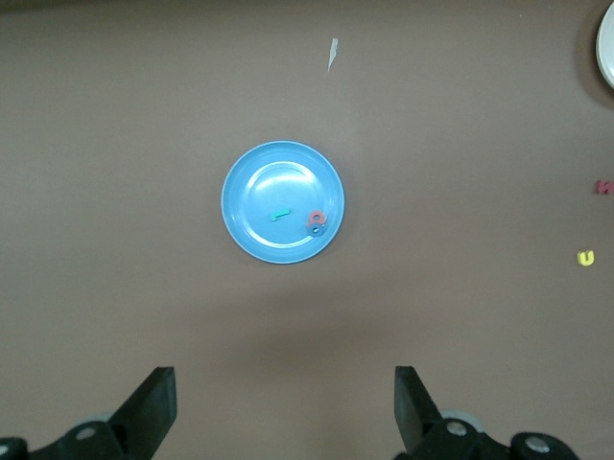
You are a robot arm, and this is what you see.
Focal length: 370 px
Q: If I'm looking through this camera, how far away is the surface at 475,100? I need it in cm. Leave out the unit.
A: 62.0
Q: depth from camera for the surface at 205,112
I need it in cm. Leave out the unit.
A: 60.6
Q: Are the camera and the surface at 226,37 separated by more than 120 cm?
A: No.
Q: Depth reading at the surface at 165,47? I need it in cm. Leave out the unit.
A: 59.5
